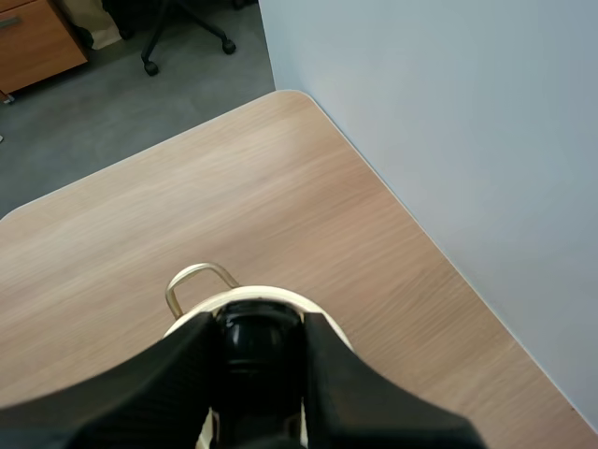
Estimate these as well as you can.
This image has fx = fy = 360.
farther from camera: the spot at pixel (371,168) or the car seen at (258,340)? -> spot at pixel (371,168)
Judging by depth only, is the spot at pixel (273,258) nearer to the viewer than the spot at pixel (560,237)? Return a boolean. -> false
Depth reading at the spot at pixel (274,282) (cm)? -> 37.2
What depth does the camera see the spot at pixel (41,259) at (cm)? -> 41.9
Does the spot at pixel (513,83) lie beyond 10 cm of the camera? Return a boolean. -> true
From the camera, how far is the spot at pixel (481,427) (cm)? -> 29.0
